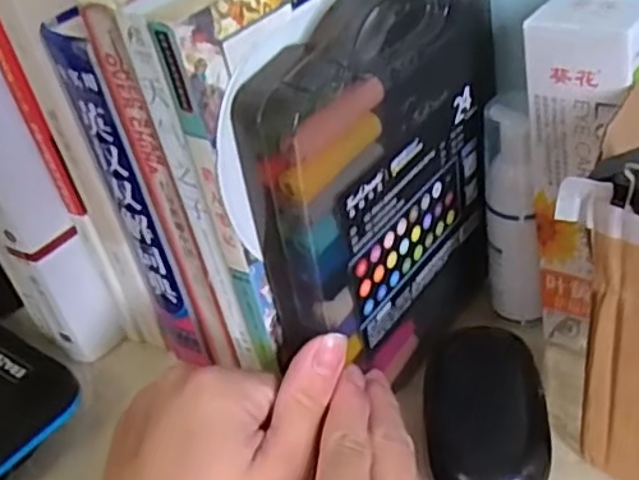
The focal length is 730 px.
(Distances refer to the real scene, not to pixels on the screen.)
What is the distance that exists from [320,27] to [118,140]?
0.10m

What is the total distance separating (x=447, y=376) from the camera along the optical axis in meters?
0.34

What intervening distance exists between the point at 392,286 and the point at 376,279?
0.02 m

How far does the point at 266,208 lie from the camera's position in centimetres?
29.3

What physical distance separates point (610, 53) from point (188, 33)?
0.505 feet

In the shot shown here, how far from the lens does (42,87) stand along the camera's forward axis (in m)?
0.34

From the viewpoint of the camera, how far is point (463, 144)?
34.9 centimetres

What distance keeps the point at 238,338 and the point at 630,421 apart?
0.584ft

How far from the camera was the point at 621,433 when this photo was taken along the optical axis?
0.29m

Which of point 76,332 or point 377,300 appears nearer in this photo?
point 377,300

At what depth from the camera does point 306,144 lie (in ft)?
0.86

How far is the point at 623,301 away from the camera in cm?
25.0

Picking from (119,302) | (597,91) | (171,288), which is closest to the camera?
(597,91)

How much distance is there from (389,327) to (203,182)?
0.371 ft

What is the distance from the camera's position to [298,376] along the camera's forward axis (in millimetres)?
302

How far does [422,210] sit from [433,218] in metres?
0.01

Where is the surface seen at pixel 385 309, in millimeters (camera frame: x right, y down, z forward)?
(30, 32, 333)

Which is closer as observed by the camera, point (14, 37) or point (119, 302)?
point (14, 37)

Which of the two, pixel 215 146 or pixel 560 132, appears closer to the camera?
pixel 215 146

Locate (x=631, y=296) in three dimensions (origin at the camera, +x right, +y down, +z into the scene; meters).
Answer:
(0.109, 0.020, 0.245)

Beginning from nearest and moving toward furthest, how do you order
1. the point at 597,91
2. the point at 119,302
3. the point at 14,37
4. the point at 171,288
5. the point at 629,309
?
the point at 629,309 → the point at 597,91 → the point at 14,37 → the point at 171,288 → the point at 119,302

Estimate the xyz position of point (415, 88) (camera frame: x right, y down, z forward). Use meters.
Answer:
(0.041, -0.064, 0.309)

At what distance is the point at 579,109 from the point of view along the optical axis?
28.8cm
